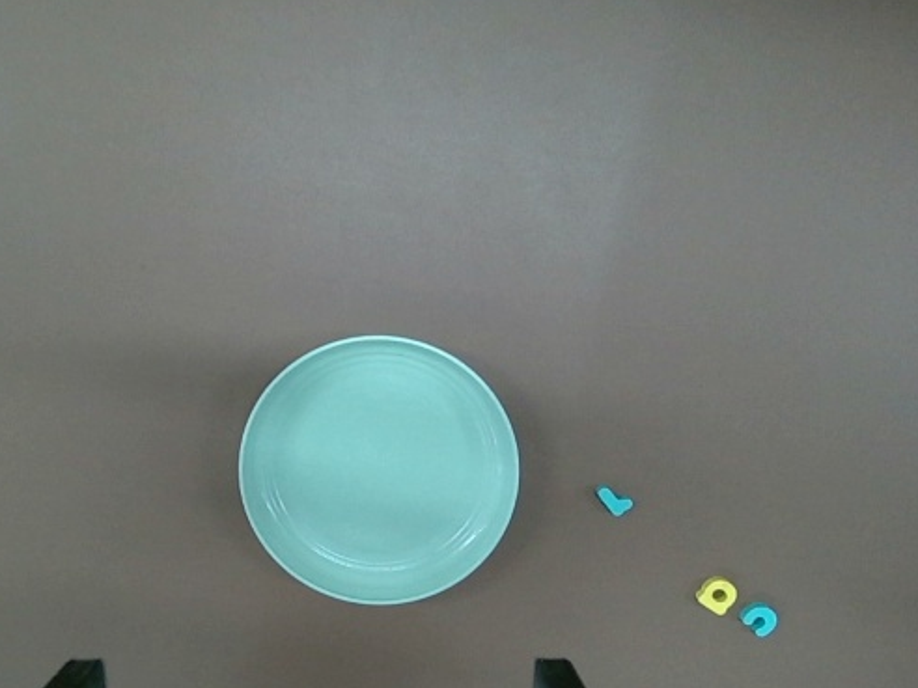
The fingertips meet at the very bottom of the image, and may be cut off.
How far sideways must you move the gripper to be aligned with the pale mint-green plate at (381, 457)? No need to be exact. Right 2 centimetres
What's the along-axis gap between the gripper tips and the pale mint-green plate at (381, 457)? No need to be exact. 37 centimetres
